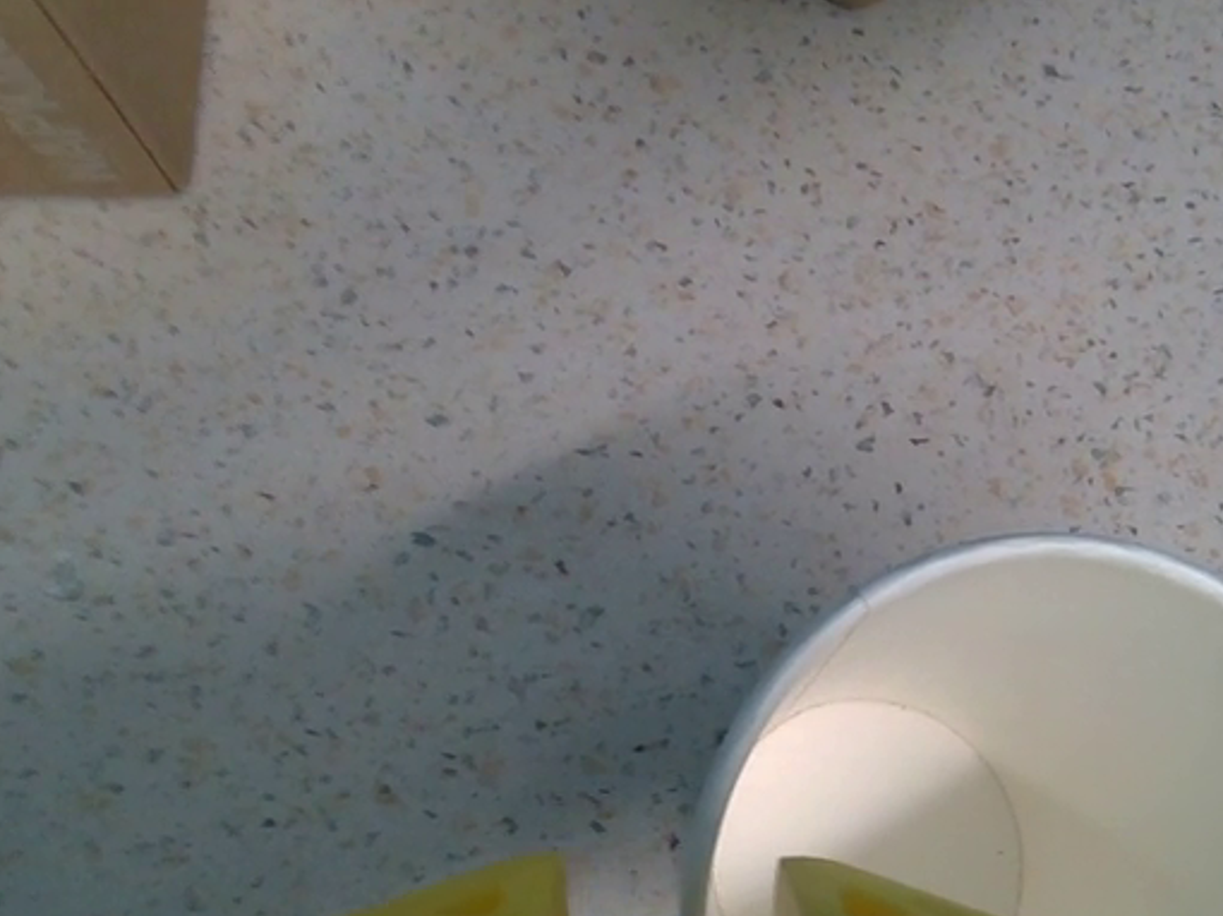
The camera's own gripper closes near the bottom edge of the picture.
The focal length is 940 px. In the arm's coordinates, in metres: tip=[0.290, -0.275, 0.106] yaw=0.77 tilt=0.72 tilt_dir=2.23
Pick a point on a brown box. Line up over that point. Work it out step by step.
Brown box: pixel (25, 89)
Where the gripper would land: (668, 904)
Offset right in the picture ≈ -0.115 m
Offset up in the picture ≈ 0.137 m
Picture right, in the arm's axes = (cos(yaw), sin(yaw)) = (cos(0.77), sin(0.77)) = (0.718, 0.696)
Picture up, in the arm's axes = (-sin(yaw), cos(yaw)) = (-0.696, 0.718)
Move = offset right × picture right + offset up × picture up = -0.115 × (0.718, 0.696) + 0.137 × (-0.696, 0.718) = (-0.178, 0.018) m
Goal = tip + move = (0.290, -0.275) + (-0.178, 0.018) = (0.112, -0.257) m
Length of the move = √((-0.178)² + 0.018²) = 0.179 m
Lined up to begin with (within 0.02 m)? 0.179 ≥ 0.02, so no
